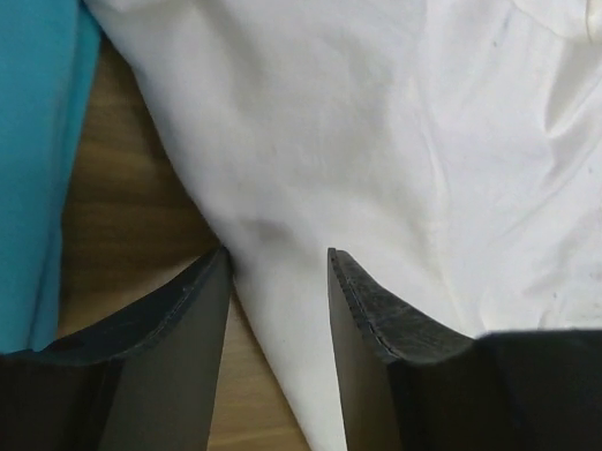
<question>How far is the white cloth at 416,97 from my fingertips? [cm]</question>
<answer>7.6 cm</answer>
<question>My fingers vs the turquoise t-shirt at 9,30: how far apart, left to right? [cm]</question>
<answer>left 5.6 cm</answer>
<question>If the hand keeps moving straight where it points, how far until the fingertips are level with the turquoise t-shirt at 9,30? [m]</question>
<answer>0.010 m</answer>
